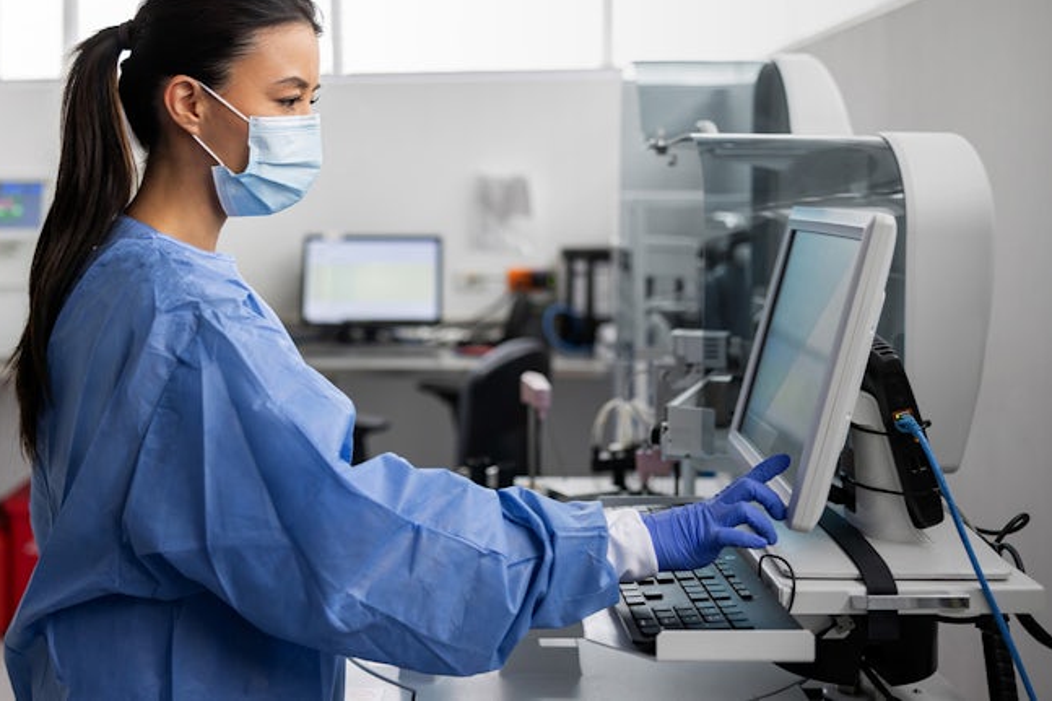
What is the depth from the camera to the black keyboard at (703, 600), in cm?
122.7
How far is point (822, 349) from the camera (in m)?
1.241
